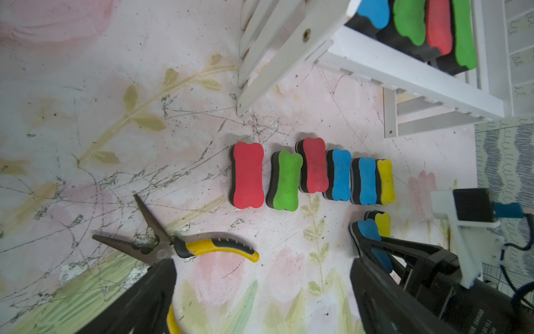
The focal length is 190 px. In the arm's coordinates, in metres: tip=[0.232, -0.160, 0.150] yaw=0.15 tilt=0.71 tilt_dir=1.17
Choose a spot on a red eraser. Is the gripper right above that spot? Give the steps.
Red eraser: at (245, 196)
Going straight down, the gripper lands at: (215, 223)
Error right in the picture ≈ 0.029 m
Error up in the picture ≈ 0.029 m
Picture right, in the arm's axes = (cos(yaw), sin(yaw)) = (cos(0.15), sin(0.15)) = (0.989, 0.149)
Picture up, in the arm's axes = (-sin(yaw), cos(yaw)) = (-0.149, 0.989)
Move = error right · picture right + error up · picture up = 0.029 · (0.989, 0.149) + 0.029 · (-0.149, 0.989) = (0.024, 0.033) m
Goal = tip + move = (0.232, -0.160) + (0.024, 0.033) = (0.256, -0.127) m
Distance to move = √(0.024² + 0.033²) = 0.041 m
Lined up (within 0.02 m)? 0.041 ≥ 0.02, so no
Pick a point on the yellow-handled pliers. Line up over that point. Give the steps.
Yellow-handled pliers: at (186, 249)
Going straight down, the gripper lands at: (215, 223)
Error right in the picture ≈ -0.031 m
Error up in the picture ≈ -0.020 m
Picture right, in the arm's axes = (cos(yaw), sin(yaw)) = (cos(0.15), sin(0.15)) = (0.989, 0.149)
Picture up, in the arm's axes = (-sin(yaw), cos(yaw)) = (-0.149, 0.989)
Move = error right · picture right + error up · picture up = -0.031 · (0.989, 0.149) + (-0.020) · (-0.149, 0.989) = (-0.028, -0.024) m
Goal = tip + move = (0.232, -0.160) + (-0.028, -0.024) = (0.204, -0.184) m
Distance to move = √((-0.028)² + (-0.024)²) = 0.037 m
Lined up to begin with (within 0.02 m)? 0.037 ≥ 0.02, so no
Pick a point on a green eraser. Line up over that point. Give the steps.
Green eraser: at (286, 162)
Going straight down, the gripper lands at: (215, 223)
Error right in the picture ≈ 0.083 m
Error up in the picture ≈ 0.067 m
Picture right, in the arm's axes = (cos(yaw), sin(yaw)) = (cos(0.15), sin(0.15)) = (0.989, 0.149)
Picture up, in the arm's axes = (-sin(yaw), cos(yaw)) = (-0.149, 0.989)
Move = error right · picture right + error up · picture up = 0.083 · (0.989, 0.149) + 0.067 · (-0.149, 0.989) = (0.072, 0.079) m
Goal = tip + move = (0.232, -0.160) + (0.072, 0.079) = (0.304, -0.081) m
Distance to move = √(0.072² + 0.079²) = 0.107 m
Lined up to begin with (within 0.02 m)? 0.107 ≥ 0.02, so no
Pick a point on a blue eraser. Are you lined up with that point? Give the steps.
Blue eraser: at (368, 226)
Going straight down, the gripper lands at: (215, 223)
Error right in the picture ≈ 0.225 m
Error up in the picture ≈ -0.018 m
Picture right, in the arm's axes = (cos(yaw), sin(yaw)) = (cos(0.15), sin(0.15)) = (0.989, 0.149)
Picture up, in the arm's axes = (-sin(yaw), cos(yaw)) = (-0.149, 0.989)
Move = error right · picture right + error up · picture up = 0.225 · (0.989, 0.149) + (-0.018) · (-0.149, 0.989) = (0.225, 0.016) m
Goal = tip + move = (0.232, -0.160) + (0.225, 0.016) = (0.457, -0.144) m
Distance to move = √(0.225² + 0.016²) = 0.226 m
Lined up (within 0.02 m)? 0.226 ≥ 0.02, so no
